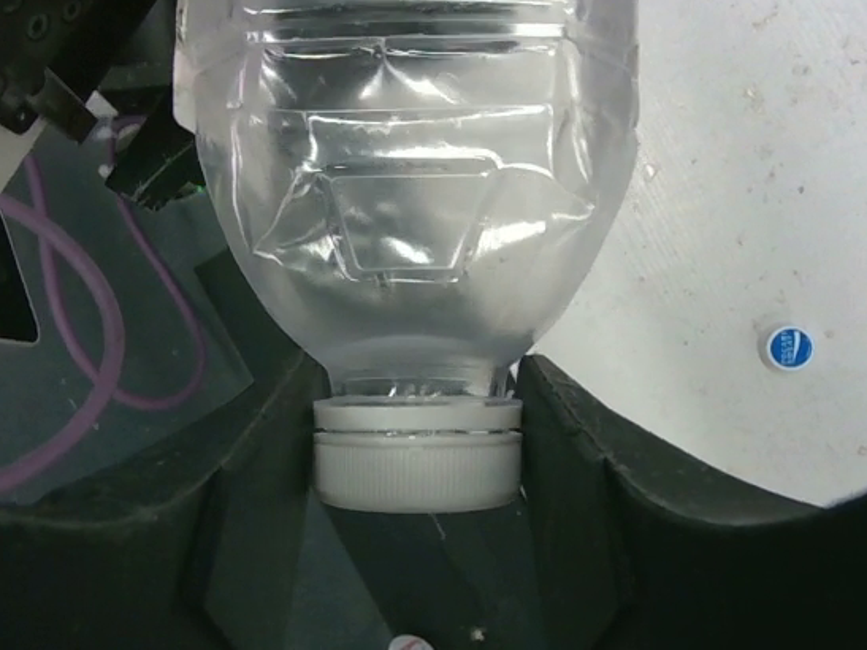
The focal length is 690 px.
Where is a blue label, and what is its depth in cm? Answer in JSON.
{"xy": [791, 344], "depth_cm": 43.1}
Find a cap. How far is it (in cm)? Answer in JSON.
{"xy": [417, 455], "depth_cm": 10.5}
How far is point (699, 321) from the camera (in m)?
0.455
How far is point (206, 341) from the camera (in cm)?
51.3
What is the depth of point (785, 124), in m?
0.440
